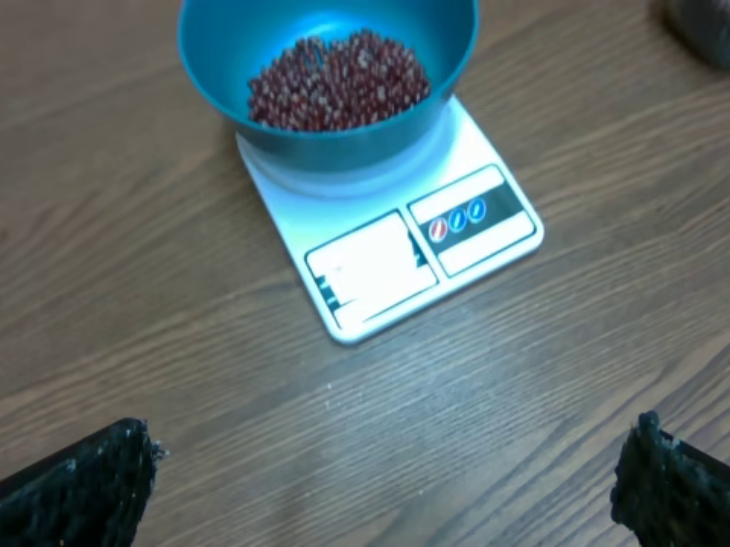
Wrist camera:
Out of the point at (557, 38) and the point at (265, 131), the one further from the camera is the point at (557, 38).
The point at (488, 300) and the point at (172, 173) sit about 24 centimetres from each other.
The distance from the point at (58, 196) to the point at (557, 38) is 40 centimetres.
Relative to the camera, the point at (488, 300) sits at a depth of 31 centimetres.
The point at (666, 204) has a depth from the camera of 33 centimetres.
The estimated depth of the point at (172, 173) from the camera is 37 centimetres.
